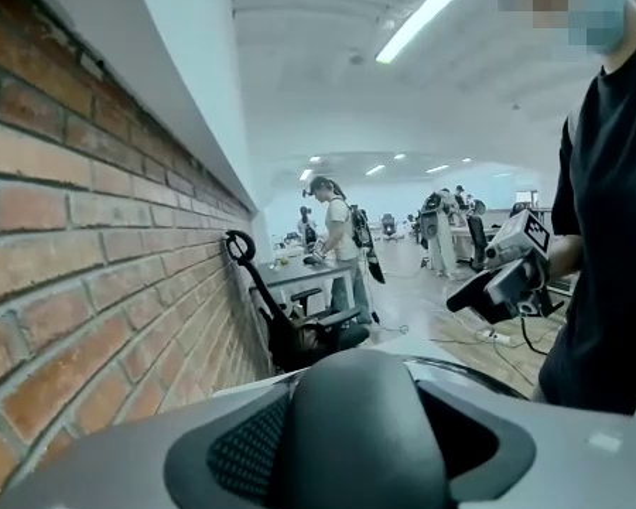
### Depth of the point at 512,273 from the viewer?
Somewhere near 0.21m.

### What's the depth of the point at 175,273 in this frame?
0.51m or so.

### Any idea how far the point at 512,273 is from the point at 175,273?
Somewhere around 0.68m.

